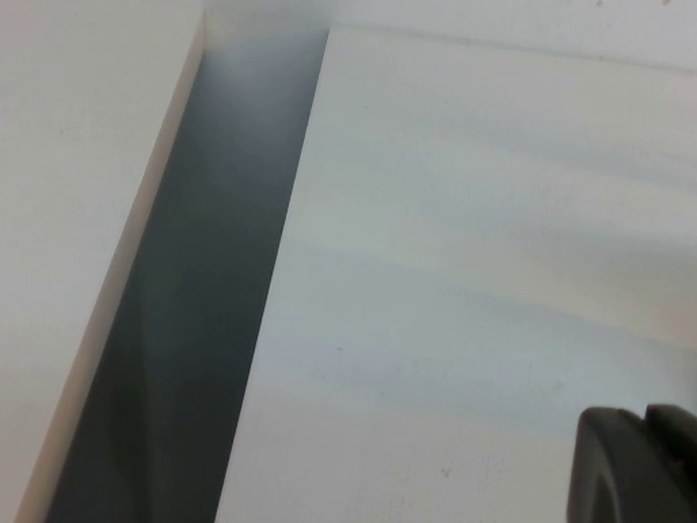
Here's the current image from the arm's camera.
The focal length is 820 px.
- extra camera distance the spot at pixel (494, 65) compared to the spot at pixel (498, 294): 195mm.
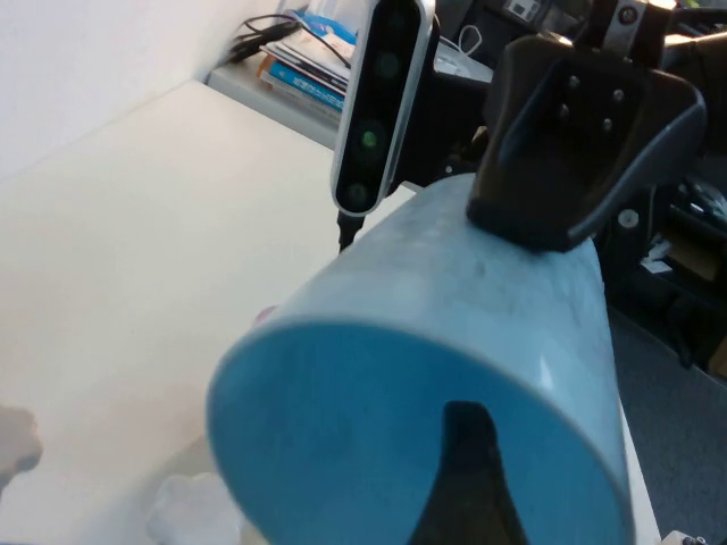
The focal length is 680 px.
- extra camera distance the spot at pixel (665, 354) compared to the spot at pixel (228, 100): 1539mm.
